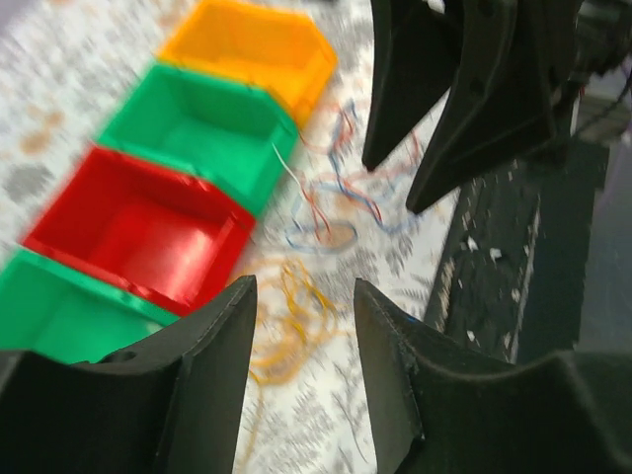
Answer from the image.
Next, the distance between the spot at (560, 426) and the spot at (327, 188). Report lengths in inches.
16.4

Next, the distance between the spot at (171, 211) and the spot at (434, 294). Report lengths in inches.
11.9

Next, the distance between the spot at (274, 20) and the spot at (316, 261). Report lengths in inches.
11.6

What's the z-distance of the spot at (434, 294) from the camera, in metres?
0.398

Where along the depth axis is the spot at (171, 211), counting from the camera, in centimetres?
43.9

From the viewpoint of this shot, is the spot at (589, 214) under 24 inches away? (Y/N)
Y.

